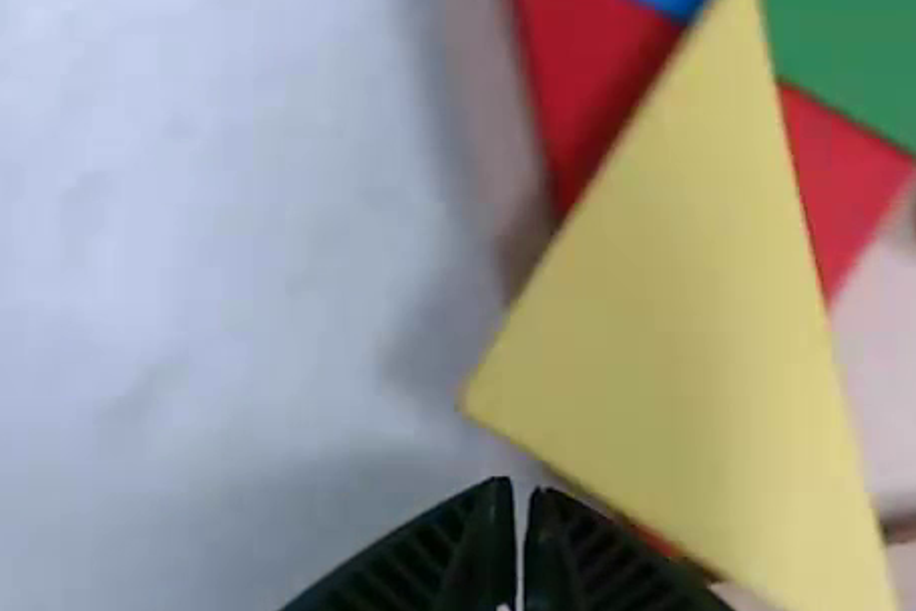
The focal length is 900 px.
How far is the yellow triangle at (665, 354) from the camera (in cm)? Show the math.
Real size ≈ 4.9 cm
Endpoints: (464, 400), (827, 318)
Size in pixels = sqrt((827 - 464)^2 + (400 - 318)^2) = 372 px
Depth = focal length * real size / size in pixels = 900 * 4.9 / 372 = 11.9 cm
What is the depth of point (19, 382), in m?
0.144
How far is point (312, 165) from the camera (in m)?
0.141
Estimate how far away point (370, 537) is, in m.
0.139
